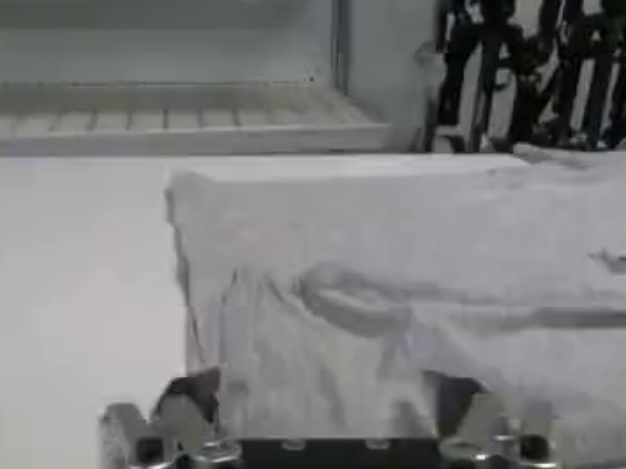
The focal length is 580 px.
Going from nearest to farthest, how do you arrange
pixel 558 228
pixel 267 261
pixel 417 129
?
pixel 267 261 → pixel 558 228 → pixel 417 129

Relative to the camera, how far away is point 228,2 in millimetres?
1189

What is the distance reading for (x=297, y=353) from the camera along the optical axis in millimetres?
265

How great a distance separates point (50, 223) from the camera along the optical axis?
1.316ft

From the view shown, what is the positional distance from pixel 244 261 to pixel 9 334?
134 millimetres

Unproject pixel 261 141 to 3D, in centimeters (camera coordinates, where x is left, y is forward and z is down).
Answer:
(8.2, 92.7, -14.7)

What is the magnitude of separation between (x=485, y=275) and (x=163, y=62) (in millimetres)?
1024

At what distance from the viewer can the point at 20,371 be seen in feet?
0.83

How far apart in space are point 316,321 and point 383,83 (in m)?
0.79

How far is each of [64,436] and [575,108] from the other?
1.22 meters

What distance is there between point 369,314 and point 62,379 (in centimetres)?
14.5

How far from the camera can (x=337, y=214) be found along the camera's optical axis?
0.43 meters

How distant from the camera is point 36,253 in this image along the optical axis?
35.7cm

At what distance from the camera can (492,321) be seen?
0.29 meters

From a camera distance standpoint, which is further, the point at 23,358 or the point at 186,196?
the point at 186,196

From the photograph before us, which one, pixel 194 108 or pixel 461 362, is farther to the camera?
pixel 194 108

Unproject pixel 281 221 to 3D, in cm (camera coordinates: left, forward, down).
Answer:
(2.3, 41.8, -0.9)

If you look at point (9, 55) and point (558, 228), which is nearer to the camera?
point (558, 228)

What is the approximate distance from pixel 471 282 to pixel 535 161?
11.99 inches

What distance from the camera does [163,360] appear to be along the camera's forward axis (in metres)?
0.27

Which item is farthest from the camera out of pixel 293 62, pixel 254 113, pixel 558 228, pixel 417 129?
pixel 293 62

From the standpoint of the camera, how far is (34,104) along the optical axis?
1031mm

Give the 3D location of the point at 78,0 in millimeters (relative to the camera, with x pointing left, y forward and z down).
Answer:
(461, 1126, -458)
